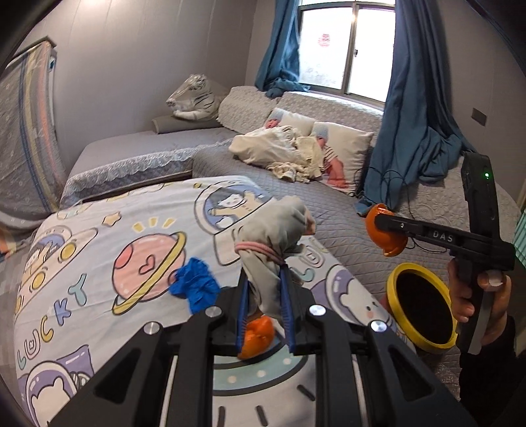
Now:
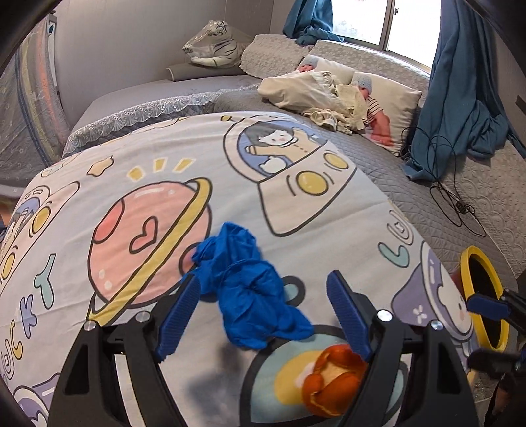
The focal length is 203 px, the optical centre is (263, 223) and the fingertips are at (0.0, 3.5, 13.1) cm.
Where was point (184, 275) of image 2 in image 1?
[170, 285]
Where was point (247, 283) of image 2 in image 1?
[200, 286]
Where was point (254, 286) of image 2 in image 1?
[204, 288]
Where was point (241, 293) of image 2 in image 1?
[198, 292]
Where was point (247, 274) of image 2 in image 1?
[201, 282]
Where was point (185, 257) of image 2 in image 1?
[171, 276]
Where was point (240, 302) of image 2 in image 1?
[197, 296]
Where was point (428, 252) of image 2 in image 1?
[339, 271]
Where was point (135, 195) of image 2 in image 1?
[139, 241]
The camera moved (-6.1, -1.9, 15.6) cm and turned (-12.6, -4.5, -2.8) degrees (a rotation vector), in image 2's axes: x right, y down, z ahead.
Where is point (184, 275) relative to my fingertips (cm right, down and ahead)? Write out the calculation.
In image 1: (170, 285)
Lens distortion: too large to triangulate
Estimated depth ≈ 16.6 cm
Right of the camera ≈ -7.0 cm
Down from the camera ≈ 4.6 cm
Offset = (right, down, depth) − fingertips = (-7.0, 4.6, 16.6) − (0.0, 3.5, 13.1) = (-7.0, 1.1, 3.5) cm
Between the fingers? no
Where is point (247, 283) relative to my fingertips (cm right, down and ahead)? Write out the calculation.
In image 1: (200, 286)
Lens distortion: too large to triangulate
Estimated depth ≈ 14.7 cm
Right of the camera ≈ -1.2 cm
Down from the camera ≈ 4.5 cm
Offset = (right, down, depth) − fingertips = (-1.2, 4.5, 14.7) − (0.0, 3.5, 13.1) = (-1.2, 1.0, 1.6) cm
Between the fingers? maybe
